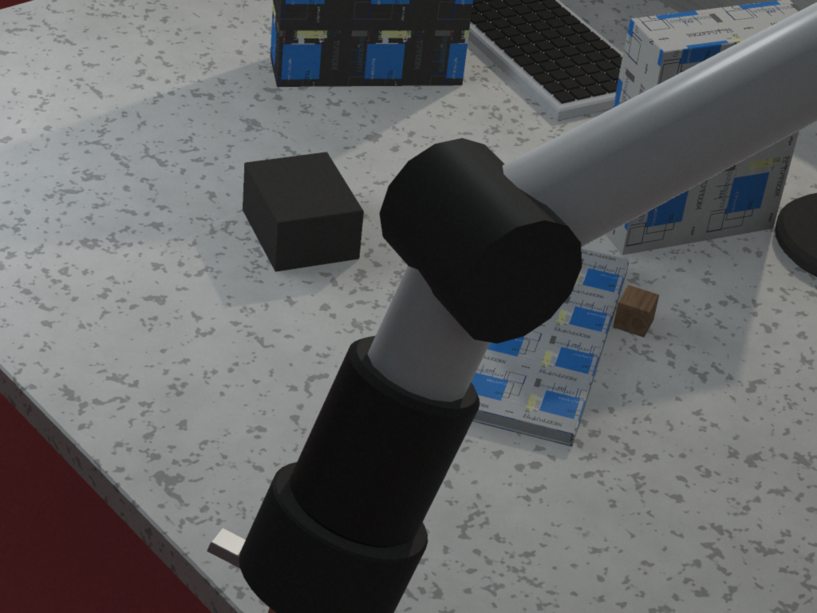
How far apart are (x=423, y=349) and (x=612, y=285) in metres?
0.762

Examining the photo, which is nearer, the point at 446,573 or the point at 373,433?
the point at 373,433

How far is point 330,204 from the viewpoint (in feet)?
4.938

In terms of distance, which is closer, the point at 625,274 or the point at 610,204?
the point at 610,204

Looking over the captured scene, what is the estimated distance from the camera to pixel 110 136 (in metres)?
1.653

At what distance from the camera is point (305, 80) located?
175.3 centimetres

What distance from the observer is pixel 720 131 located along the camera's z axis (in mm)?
779

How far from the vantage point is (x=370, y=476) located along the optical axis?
78.9 cm

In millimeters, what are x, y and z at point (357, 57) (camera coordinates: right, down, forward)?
(-51, -247, 1747)

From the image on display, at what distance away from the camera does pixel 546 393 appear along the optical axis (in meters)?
1.391

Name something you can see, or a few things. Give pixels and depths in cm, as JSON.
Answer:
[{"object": "box", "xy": [301, 211], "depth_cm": 149.3}]

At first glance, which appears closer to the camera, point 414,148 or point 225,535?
point 225,535

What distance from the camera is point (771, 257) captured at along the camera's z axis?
1595 mm

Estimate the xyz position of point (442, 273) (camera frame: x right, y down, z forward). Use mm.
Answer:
(14, -14, 749)

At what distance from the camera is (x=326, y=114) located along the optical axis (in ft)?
5.644

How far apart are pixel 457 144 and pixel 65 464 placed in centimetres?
152.3

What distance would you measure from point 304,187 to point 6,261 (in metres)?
0.260

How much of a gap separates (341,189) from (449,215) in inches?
30.71
